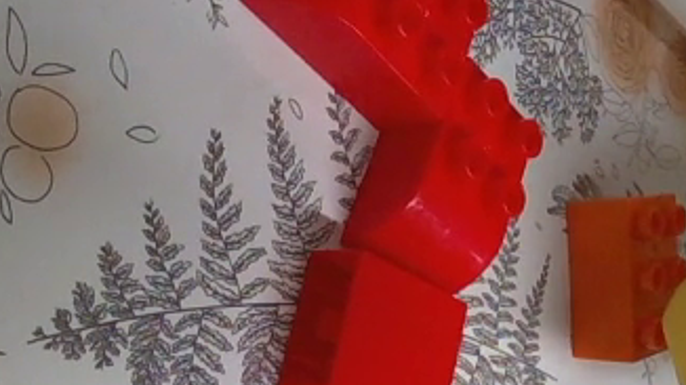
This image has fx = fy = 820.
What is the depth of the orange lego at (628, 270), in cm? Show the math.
Actual span ≈ 4.7 cm
Edge pixels: (626, 199), (632, 361)
Span in the image = √((632 − 626)² + (361 − 199)²) = 162 px
Depth = focal length × actual span / span in the image = 820 × 4.7 / 162 = 23.8 cm
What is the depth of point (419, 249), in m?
0.18
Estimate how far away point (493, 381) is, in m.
0.22
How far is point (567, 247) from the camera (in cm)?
24.7
